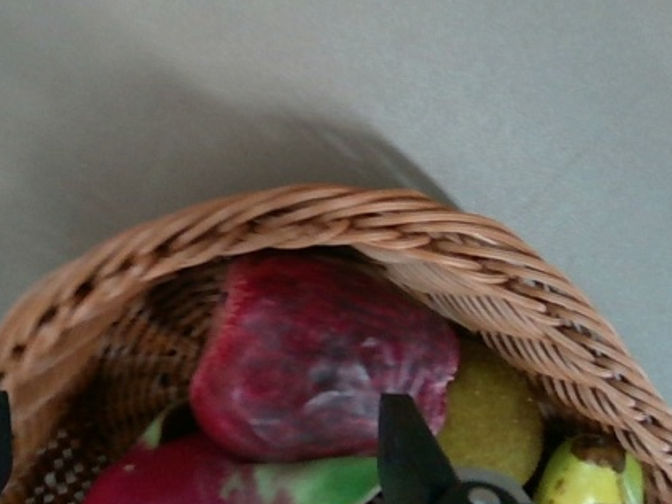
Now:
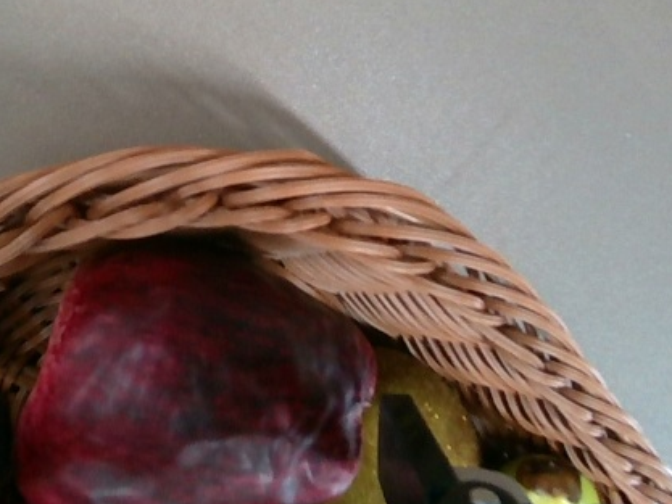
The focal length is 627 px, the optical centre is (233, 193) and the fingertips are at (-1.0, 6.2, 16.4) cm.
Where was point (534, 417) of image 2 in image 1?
[588, 403]
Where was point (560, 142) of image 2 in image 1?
[625, 177]
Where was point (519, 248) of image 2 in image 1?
[586, 264]
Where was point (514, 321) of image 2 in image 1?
[572, 323]
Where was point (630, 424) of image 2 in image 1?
[670, 413]
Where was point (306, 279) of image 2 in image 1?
[404, 281]
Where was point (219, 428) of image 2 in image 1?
[342, 383]
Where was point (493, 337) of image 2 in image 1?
[554, 335]
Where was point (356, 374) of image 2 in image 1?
[444, 355]
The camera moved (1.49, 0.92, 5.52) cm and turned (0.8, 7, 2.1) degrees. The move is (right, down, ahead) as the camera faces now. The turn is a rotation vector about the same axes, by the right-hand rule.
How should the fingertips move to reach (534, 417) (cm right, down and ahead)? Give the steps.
Same point in image 1: (588, 403)
Lens distortion: small, but the point shifts too little to triangulate reliably
Depth by eye ≈ 18.2 cm
Right of the camera = (x - centre x) * depth / focal length = (534 - 233) * 18.2 / 627 = 8.7 cm
Down from the camera = (y - centre y) * depth / focal length = (417 - 193) * 18.2 / 627 = 6.5 cm
From the fingertips = (right, down, depth) - fingertips = (8.7, 6.5, 18.2) - (-1.0, 6.2, 16.4) = (9.7, 0.3, 1.8) cm
Between the fingers? no
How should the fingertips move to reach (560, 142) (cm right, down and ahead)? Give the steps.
Same point in image 1: (625, 177)
Lens distortion: small, but the point shifts too little to triangulate reliably
Depth by eye ≈ 21.1 cm
Right of the camera = (x - centre x) * depth / focal length = (560 - 233) * 21.1 / 627 = 11.0 cm
Down from the camera = (y - centre y) * depth / focal length = (142 - 193) * 21.1 / 627 = -1.7 cm
From the fingertips = (right, down, depth) - fingertips = (11.0, -1.7, 21.1) - (-1.0, 6.2, 16.4) = (12.0, -7.9, 4.7) cm
Between the fingers? no
